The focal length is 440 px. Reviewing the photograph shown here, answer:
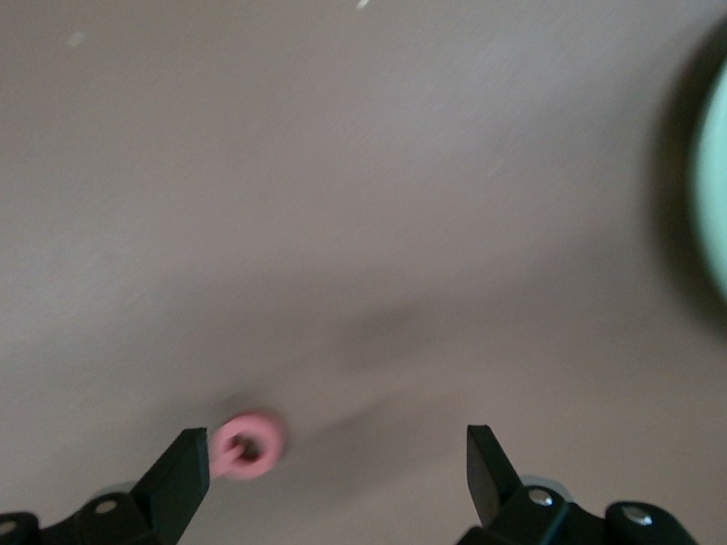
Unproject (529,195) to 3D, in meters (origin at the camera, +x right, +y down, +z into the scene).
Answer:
(0.080, -0.038, 0.214)

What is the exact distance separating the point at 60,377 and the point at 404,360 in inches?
6.97

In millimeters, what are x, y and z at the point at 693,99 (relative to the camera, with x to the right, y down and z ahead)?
(156, -83, 208)

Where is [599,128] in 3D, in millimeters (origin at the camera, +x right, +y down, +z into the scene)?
(112, -70, 209)

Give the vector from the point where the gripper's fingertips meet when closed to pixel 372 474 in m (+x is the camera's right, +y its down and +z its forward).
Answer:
(0.014, 0.047, 0.069)

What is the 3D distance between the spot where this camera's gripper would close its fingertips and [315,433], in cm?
7.1

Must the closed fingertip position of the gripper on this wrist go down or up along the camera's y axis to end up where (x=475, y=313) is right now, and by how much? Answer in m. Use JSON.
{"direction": "up", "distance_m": 0.040}

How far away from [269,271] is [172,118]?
0.282ft

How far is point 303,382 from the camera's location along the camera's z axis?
0.23 meters

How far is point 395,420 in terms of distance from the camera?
22.9cm

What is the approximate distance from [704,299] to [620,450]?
0.294ft

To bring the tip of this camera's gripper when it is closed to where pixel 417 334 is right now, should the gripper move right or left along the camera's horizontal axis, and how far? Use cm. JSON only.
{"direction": "right", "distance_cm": 3.7}

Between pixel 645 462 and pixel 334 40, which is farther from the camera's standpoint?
pixel 645 462

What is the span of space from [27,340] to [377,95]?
0.699ft

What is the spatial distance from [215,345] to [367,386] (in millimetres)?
80

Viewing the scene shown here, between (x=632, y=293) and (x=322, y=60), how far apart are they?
0.19 meters

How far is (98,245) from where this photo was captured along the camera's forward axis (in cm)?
21.5

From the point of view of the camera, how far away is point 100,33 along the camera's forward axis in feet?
0.66

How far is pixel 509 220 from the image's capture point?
0.706 ft

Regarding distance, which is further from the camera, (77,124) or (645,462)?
(645,462)

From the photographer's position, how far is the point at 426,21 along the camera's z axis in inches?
7.99

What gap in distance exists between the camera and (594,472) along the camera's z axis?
0.769 feet

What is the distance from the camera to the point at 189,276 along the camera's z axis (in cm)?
21.7

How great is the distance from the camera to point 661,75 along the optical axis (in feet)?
0.68

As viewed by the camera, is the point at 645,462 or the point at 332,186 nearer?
the point at 332,186
